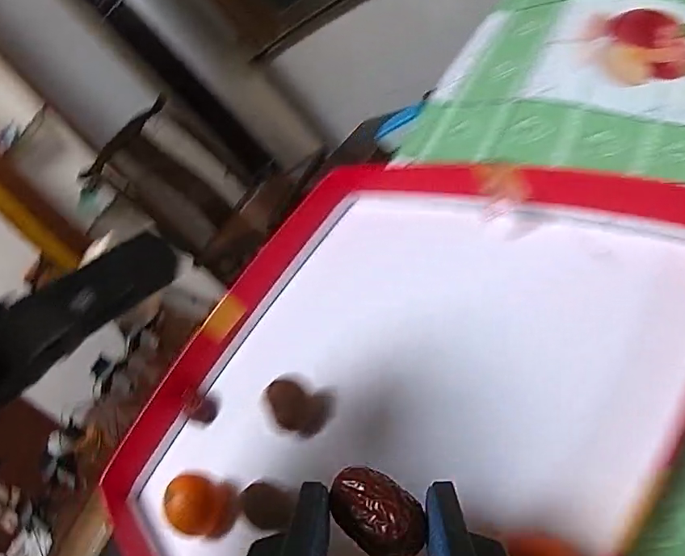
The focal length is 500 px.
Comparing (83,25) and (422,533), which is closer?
(422,533)

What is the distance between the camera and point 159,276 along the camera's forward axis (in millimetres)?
155

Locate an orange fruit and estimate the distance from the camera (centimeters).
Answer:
(191, 504), 20.0 centimeters

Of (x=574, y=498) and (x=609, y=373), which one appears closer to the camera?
(x=574, y=498)

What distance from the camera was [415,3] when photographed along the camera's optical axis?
1.384 meters

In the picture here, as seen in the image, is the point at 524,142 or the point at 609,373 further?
the point at 524,142

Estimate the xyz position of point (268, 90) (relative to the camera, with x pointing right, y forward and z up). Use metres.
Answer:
(-0.283, 1.794, 0.722)

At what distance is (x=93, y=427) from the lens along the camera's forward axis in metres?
1.571

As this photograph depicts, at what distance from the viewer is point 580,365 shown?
0.160m

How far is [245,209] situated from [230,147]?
1.033 ft

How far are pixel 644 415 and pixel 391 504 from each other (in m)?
0.088

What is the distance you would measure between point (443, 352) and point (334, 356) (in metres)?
0.062

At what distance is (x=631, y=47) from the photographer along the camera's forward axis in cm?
26.5

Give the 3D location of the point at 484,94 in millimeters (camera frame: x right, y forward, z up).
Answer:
(95, 322, 132)

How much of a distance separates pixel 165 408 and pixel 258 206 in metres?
1.353

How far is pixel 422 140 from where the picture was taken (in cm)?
33.5

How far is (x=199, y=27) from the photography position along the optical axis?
1604 mm

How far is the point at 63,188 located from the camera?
1738 mm
